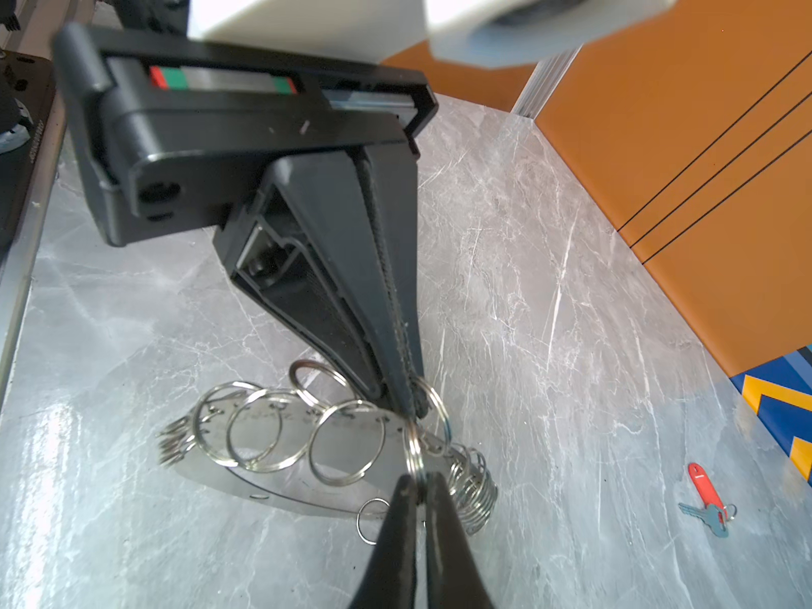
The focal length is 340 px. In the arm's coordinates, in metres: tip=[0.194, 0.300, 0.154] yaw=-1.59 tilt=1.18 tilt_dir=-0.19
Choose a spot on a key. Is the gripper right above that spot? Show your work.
Key: pixel (707, 514)
Where the gripper would land: (321, 542)
Error right in the picture: about 0.352 m
Error up in the picture: about 0.028 m
Picture right, in the arm's axes = (cos(yaw), sin(yaw)) = (cos(-1.59), sin(-1.59)) = (-0.019, -1.000)
Picture up, in the arm's axes = (-sin(yaw), cos(yaw)) = (1.000, -0.019)
Move = error right * picture right + error up * picture up = 0.352 * (-0.019, -1.000) + 0.028 * (1.000, -0.019) = (0.021, -0.353) m
Target = tip + move = (0.194, 0.300) + (0.021, -0.353) = (0.215, -0.053) m
Distance to move = sqrt(0.021^2 + (-0.353)^2) = 0.354 m
Lined up (within 0.02 m)? 0.354 >= 0.02, so no
